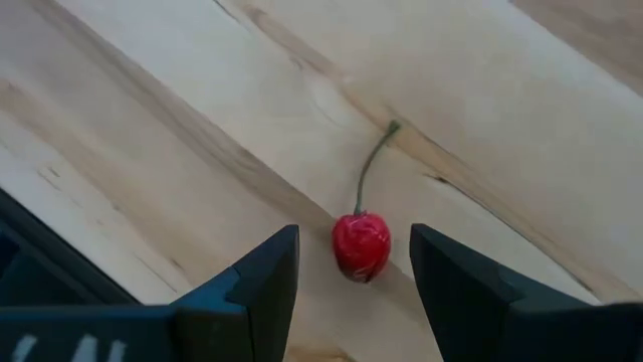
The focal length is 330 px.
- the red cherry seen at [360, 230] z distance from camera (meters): 0.11
